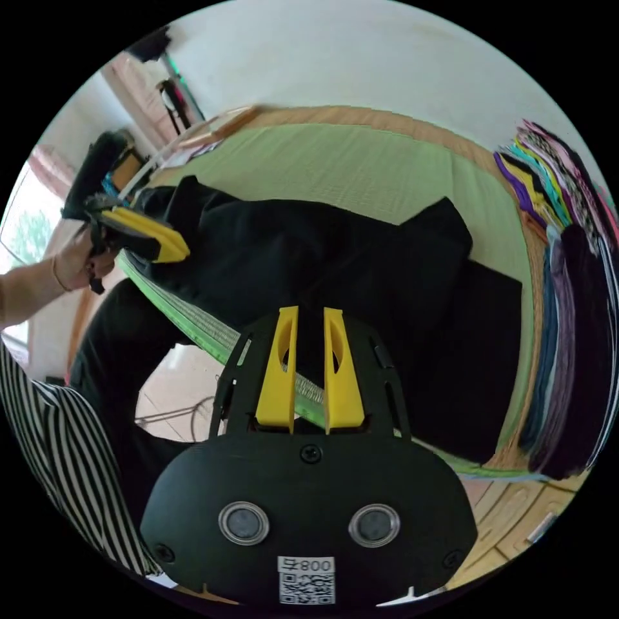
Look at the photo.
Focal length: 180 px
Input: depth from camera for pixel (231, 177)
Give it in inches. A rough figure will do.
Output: 16 inches
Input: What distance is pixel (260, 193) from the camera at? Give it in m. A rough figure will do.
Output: 0.36 meters
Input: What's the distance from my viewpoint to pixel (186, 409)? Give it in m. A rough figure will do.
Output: 0.84 meters
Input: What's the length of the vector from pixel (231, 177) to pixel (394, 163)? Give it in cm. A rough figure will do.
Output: 46 centimeters
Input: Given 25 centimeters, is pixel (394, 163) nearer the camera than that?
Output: no
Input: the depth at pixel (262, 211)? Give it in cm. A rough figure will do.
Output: 30 centimeters
